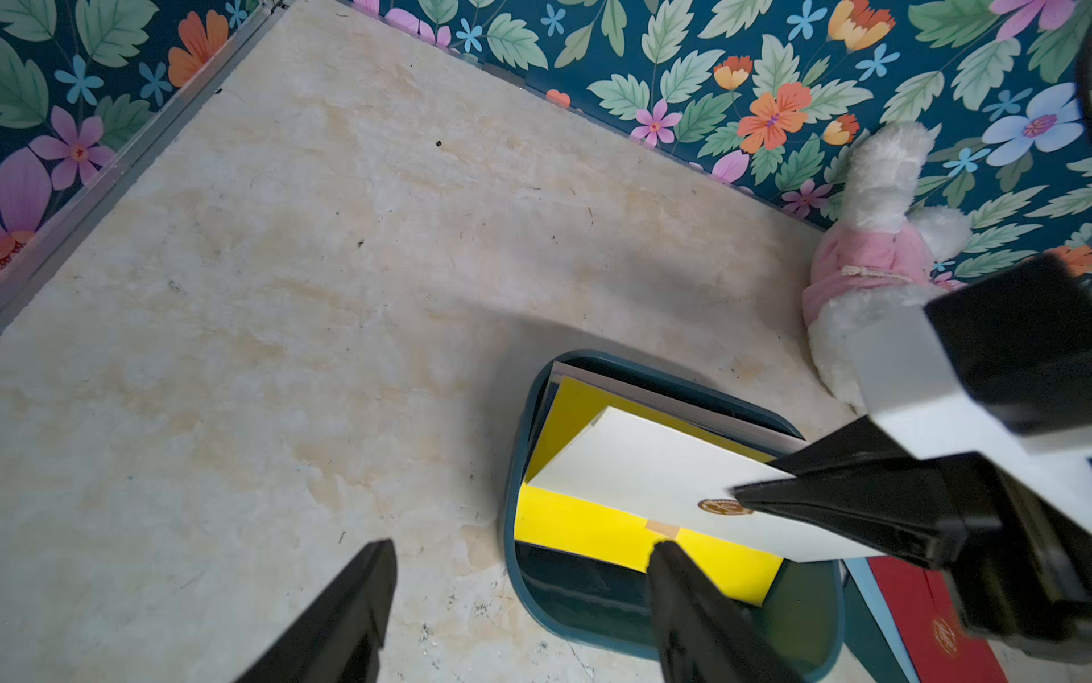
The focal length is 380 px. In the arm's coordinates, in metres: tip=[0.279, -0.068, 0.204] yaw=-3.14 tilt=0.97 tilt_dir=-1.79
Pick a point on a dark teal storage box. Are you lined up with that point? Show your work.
Dark teal storage box: pixel (582, 596)
Where the gripper would land if lowered straight down: (443, 552)
Offset right in the picture ≈ 0.097 m
Offset up in the picture ≈ -0.026 m
Picture right, in the arm's axes = (cos(yaw), sin(yaw)) = (cos(-3.14), sin(-3.14)) = (-1.000, -0.002)
Picture up, in the arm's axes = (-sin(yaw), cos(yaw)) = (0.002, -1.000)
Move = offset right * picture right + offset up * picture up = 0.097 * (-1.000, -0.002) + (-0.026) * (0.002, -1.000) = (-0.097, 0.026) m
Target = tip + move = (0.279, -0.068) + (-0.097, 0.026) = (0.182, -0.042) m
Length of the move = sqrt((-0.097)^2 + 0.026^2) = 0.100 m
Lined up (within 0.02 m)? 0.100 >= 0.02, so no
